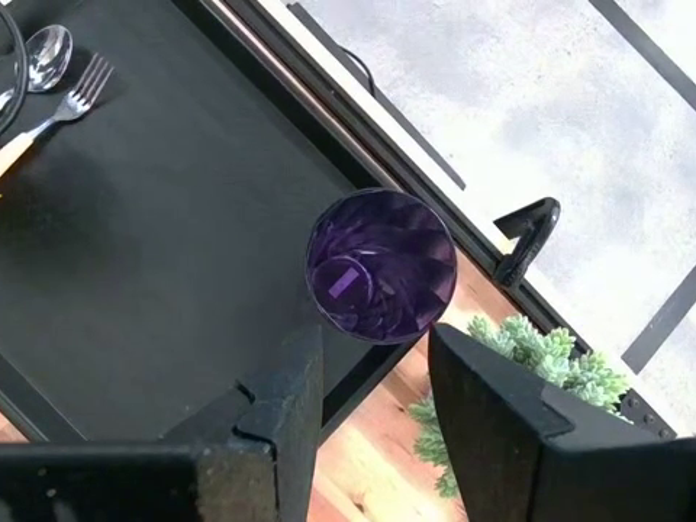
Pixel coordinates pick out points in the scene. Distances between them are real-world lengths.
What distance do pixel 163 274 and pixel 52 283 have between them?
9.0cm

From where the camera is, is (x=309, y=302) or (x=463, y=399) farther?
(x=309, y=302)

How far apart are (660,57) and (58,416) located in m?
1.902

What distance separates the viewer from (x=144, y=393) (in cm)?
38.9

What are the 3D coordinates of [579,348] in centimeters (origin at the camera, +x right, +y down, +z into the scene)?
(21.8, 8.3, 44.7)

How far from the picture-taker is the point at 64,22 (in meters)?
0.422

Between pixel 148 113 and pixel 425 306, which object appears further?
pixel 148 113

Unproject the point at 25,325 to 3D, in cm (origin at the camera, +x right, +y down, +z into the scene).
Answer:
(-26.7, 5.4, 38.0)

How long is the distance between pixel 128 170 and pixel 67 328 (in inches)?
5.71

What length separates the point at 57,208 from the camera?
0.398 m

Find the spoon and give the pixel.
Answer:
(35, 65)

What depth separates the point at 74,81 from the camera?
0.416 meters

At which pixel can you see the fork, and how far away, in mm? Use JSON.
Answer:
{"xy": [67, 106], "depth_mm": 411}

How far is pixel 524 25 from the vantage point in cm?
149.2

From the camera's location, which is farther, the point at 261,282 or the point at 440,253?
the point at 261,282

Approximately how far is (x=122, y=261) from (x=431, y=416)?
0.285m

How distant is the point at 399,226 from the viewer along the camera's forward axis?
30.7 centimetres

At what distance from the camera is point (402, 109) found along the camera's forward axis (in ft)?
4.515

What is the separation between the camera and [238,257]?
41.8 cm
